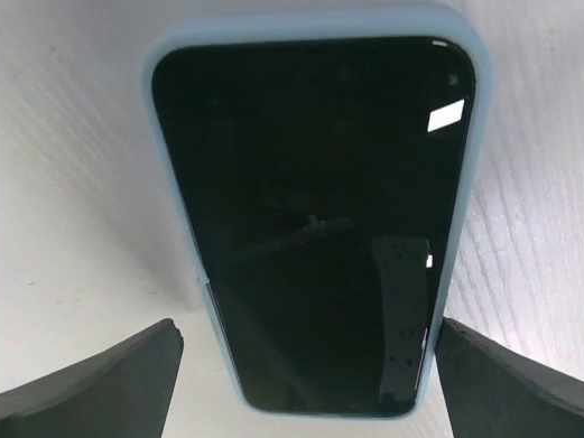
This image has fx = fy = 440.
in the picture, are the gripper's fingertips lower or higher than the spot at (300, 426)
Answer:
The gripper's fingertips are higher in the picture.
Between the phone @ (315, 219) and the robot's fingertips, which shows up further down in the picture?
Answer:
The robot's fingertips are further down in the picture.
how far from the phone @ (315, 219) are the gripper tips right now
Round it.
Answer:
Close to 5 centimetres.
